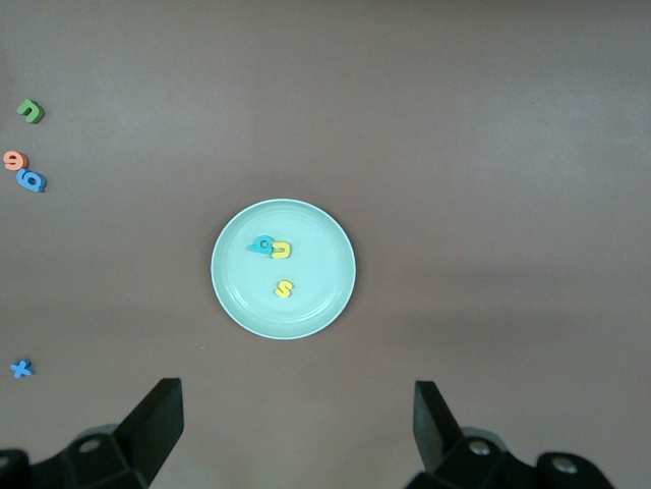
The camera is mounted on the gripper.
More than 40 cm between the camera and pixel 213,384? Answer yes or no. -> yes
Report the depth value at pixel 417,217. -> approx. 0.557 m
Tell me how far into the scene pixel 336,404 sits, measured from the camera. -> approx. 0.607 m
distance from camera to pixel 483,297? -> approx. 0.579 m
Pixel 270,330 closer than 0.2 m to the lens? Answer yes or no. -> no
